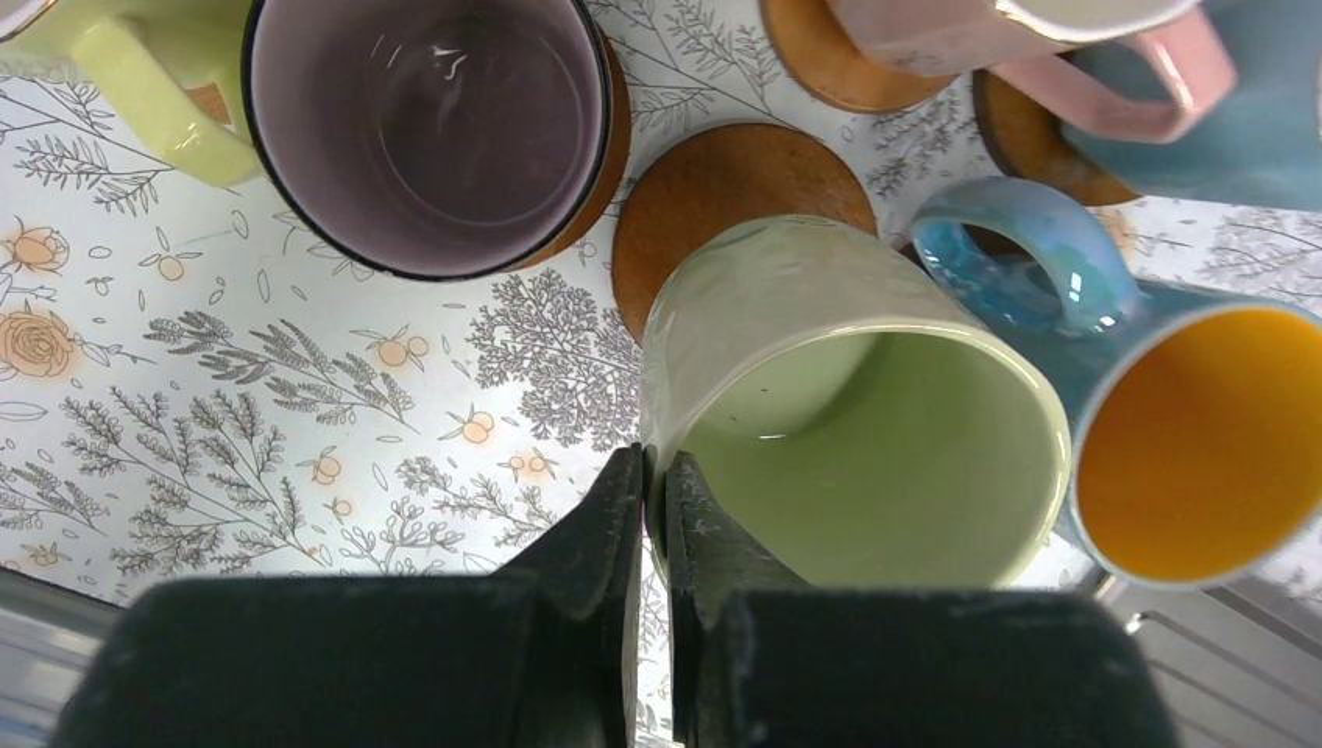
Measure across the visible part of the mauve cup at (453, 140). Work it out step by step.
Actual size ≈ 8.6 cm
Edge pixels: (254, 140), (607, 140)
Size in the image = 607 - 254 = 353 px
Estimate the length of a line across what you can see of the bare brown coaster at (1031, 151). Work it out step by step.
Actual size ≈ 7.1 cm
Edge pixels: (973, 89), (1093, 205)
Size in the image = √((1093 - 973)² + (205 - 89)²) = 167 px
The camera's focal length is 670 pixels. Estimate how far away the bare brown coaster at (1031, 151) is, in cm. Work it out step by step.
Distance = focal length × actual size / size in the image = 670 × 7.1 / 167 = 28.5 cm
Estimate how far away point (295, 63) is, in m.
0.171
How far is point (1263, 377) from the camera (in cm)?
19.5
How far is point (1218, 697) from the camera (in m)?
0.374
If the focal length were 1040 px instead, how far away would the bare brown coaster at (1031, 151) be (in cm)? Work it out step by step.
Distance = focal length × actual size / size in the image = 1040 × 7.1 / 167 = 44.2 cm
